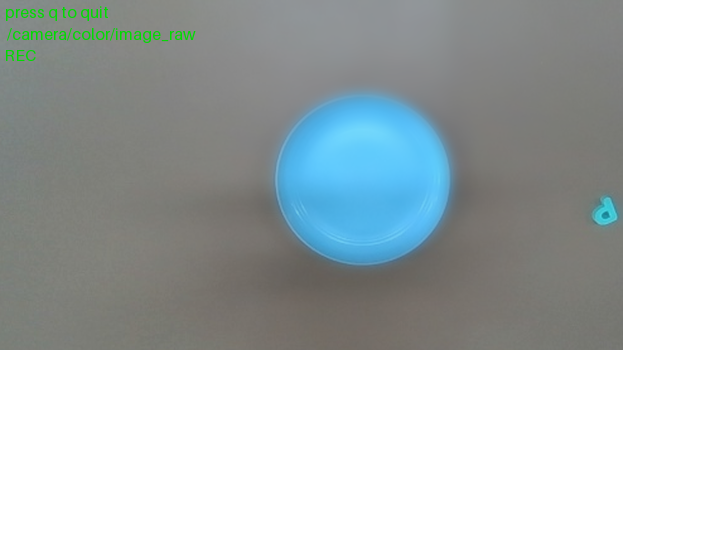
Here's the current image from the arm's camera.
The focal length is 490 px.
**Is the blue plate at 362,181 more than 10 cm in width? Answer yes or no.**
Yes.

